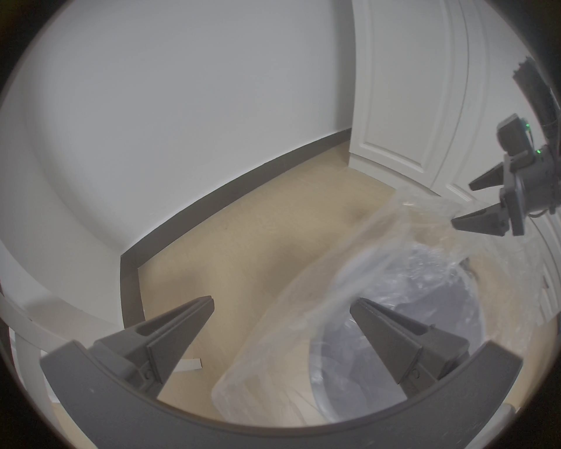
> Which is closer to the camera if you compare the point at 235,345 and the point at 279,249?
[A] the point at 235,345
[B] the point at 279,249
[A]
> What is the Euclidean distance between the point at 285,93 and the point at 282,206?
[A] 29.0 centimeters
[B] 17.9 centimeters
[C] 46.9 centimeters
[C]
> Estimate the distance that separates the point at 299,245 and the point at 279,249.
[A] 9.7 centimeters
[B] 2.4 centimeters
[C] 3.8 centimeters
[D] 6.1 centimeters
[D]
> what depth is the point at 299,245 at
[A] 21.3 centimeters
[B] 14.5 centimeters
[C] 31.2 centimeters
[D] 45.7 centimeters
[D]
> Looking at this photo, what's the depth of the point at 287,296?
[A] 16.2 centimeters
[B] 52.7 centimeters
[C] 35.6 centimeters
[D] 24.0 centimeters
[C]
